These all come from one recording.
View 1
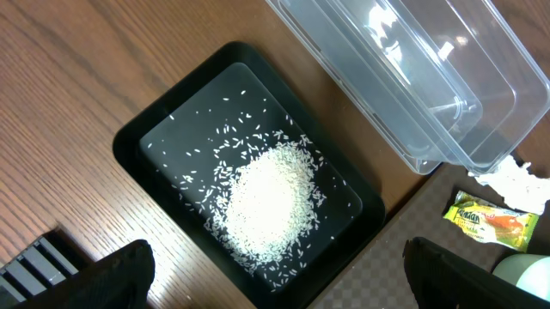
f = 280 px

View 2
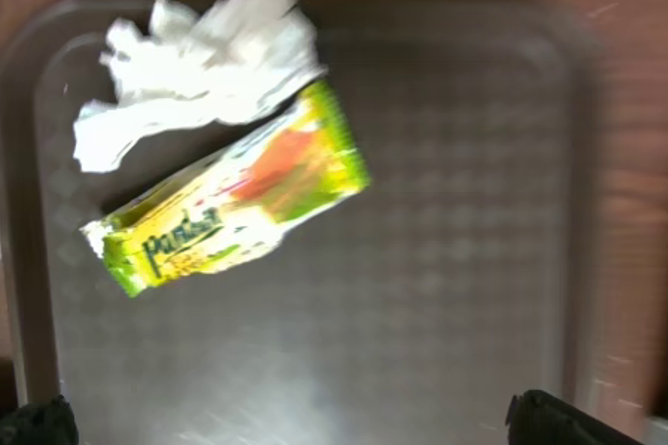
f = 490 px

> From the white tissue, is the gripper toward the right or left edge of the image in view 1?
left
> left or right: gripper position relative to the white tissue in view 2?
right
